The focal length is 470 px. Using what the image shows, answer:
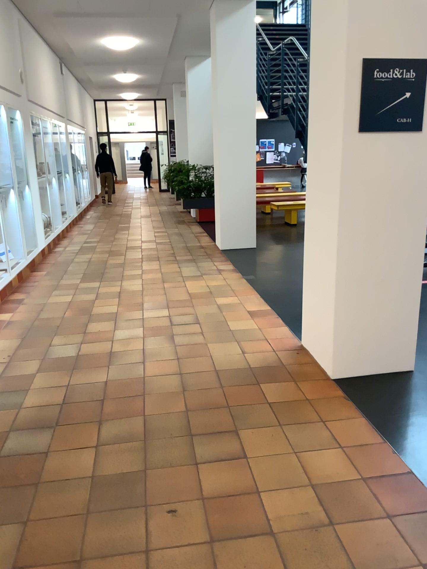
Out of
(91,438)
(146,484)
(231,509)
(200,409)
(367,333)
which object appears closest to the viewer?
(231,509)

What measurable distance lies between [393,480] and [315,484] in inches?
14.3

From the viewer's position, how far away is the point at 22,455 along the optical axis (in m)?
2.45

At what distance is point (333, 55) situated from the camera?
2814mm

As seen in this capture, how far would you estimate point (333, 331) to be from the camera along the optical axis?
10.2 ft

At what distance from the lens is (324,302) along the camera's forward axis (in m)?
3.27

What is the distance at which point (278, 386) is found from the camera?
310cm

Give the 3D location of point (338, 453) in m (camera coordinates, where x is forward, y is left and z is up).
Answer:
(2.39, -0.64, -0.89)

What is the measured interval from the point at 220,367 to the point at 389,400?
1.16m

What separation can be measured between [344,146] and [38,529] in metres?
2.53

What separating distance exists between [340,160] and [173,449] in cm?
193

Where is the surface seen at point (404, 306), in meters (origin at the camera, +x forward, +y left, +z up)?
(3.14, -1.28, -0.19)

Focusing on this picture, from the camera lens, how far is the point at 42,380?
329cm

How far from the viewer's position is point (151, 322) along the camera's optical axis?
171 inches

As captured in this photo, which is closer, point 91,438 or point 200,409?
point 91,438

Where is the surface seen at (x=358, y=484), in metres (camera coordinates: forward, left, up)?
(2.16, -0.67, -0.95)

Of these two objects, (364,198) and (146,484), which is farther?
(364,198)

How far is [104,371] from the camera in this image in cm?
338

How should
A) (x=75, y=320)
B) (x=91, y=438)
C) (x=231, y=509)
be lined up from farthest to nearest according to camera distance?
1. (x=75, y=320)
2. (x=91, y=438)
3. (x=231, y=509)

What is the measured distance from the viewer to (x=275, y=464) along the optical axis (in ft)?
7.59

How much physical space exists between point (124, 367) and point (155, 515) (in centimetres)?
153

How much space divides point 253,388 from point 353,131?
5.63 ft
